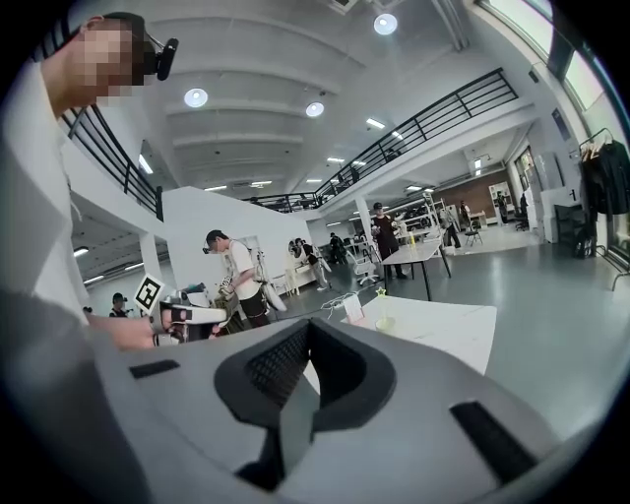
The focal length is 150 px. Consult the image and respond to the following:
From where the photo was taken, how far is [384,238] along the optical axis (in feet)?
8.891

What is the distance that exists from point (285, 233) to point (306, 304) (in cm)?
221.6

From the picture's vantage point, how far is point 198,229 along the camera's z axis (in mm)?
3122

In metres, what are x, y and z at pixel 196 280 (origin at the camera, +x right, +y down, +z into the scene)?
(-2.737, 0.726, 2.914)

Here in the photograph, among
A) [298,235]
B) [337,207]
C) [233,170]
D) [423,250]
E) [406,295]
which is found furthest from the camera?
[233,170]

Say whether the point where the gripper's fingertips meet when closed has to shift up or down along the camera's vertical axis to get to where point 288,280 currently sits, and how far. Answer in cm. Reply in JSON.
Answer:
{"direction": "down", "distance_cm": 81.3}

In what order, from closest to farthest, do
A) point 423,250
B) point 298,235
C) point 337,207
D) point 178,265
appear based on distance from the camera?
point 423,250 < point 178,265 < point 298,235 < point 337,207

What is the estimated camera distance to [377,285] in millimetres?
2839

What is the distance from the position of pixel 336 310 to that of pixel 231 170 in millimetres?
7861

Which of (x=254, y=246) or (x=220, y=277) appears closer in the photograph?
(x=220, y=277)

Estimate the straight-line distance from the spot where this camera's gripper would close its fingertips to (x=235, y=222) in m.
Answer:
4.155

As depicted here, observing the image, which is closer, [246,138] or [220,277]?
[220,277]

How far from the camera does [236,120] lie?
4021 mm

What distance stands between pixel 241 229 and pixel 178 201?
187.2cm

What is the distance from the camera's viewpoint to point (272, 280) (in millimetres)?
3786

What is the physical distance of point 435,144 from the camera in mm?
2328

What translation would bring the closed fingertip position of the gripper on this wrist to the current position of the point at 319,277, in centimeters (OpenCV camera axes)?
(15.2, 68.7, 375.8)

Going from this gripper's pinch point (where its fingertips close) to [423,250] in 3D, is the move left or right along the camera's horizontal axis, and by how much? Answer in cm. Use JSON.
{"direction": "right", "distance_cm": 146.4}

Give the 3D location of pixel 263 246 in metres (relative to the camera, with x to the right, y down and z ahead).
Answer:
(-1.366, -0.064, 3.909)

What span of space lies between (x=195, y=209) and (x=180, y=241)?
2.957ft

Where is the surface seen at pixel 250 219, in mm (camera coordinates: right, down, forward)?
(-1743, -824, 3881)

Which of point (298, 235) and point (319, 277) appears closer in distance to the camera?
point (319, 277)

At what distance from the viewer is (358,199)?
187.85 inches

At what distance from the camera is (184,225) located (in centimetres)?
296.1

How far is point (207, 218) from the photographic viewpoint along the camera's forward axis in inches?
129.03

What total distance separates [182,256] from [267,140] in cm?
531.7

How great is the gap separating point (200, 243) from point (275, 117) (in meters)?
5.121
